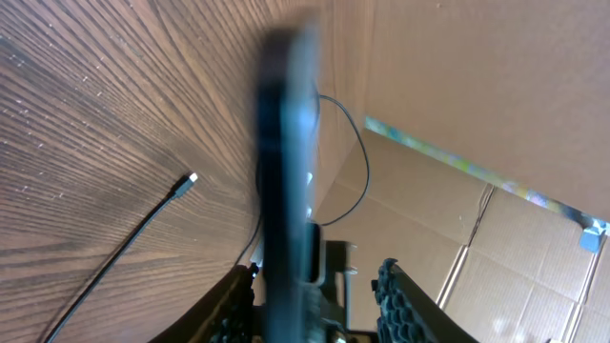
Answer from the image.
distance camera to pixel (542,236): 89.0 cm.
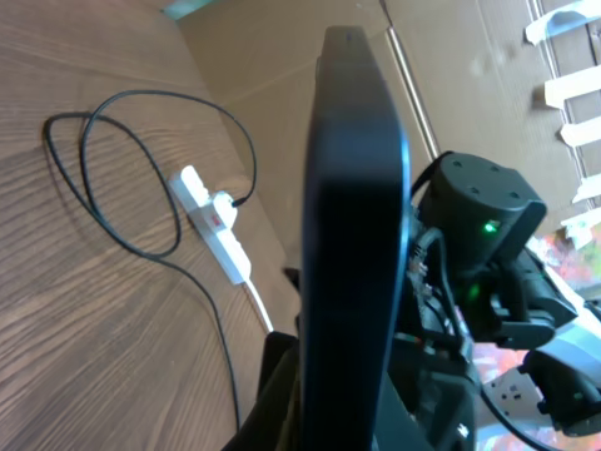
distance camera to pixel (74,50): 50.6 cm.
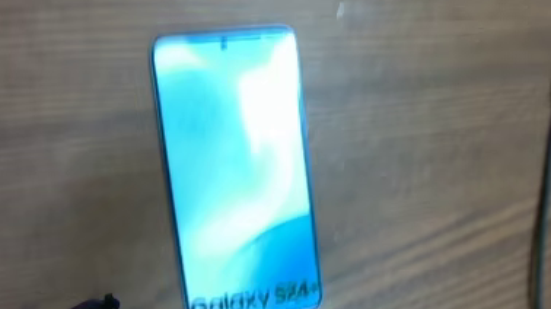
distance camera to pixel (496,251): 29.1 cm.
